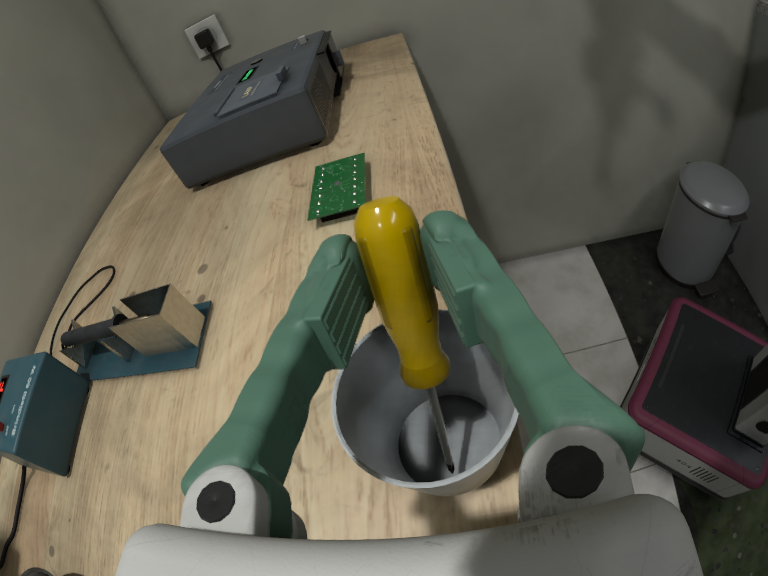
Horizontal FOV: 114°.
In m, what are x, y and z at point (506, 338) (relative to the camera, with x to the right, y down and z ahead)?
(0.027, 0.011, 0.081)

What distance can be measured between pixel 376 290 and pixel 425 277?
17 millimetres

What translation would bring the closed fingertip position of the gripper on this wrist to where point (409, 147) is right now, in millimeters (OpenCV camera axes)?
(23, -144, 267)

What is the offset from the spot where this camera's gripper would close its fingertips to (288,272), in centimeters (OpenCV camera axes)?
(-8.9, -0.4, 19.8)

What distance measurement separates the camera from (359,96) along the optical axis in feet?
1.737

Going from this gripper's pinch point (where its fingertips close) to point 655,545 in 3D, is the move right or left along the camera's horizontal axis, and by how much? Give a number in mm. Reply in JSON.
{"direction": "right", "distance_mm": 25}

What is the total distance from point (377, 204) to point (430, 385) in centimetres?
7.0

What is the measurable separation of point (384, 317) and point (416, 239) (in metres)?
0.030

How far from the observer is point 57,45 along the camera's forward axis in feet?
1.478

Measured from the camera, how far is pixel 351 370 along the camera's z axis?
16.6cm

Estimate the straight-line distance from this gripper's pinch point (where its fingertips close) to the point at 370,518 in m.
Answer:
0.154

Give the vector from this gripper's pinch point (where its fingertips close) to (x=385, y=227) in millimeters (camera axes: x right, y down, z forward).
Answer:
(-4, -8, -20)

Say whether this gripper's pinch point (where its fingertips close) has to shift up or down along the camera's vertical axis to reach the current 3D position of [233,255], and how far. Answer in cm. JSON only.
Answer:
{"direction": "up", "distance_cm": 2.3}

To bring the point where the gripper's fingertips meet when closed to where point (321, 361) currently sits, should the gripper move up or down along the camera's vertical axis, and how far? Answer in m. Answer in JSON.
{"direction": "down", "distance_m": 0.031}

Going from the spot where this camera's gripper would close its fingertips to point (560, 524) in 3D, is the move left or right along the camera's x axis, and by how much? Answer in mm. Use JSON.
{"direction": "right", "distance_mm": 16}

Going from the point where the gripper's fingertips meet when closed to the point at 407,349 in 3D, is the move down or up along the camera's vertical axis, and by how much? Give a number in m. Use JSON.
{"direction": "down", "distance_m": 0.032}

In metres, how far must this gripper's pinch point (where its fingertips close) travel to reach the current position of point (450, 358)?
0.079

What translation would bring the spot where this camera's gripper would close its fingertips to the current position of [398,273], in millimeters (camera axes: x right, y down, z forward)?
(0, 5, -14)

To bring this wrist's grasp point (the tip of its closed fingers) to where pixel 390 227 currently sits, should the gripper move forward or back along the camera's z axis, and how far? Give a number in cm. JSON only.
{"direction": "back", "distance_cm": 2.0}

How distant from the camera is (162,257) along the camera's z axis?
0.417 meters
